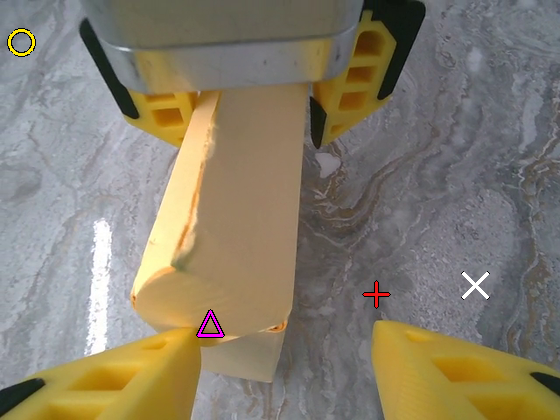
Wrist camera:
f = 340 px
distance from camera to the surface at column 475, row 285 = 21.2 cm.
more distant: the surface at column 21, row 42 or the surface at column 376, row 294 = The surface at column 21, row 42.
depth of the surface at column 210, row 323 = 9.4 cm.
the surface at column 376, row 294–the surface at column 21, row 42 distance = 36.8 cm.
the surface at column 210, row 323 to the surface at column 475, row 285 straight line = 18.4 cm.
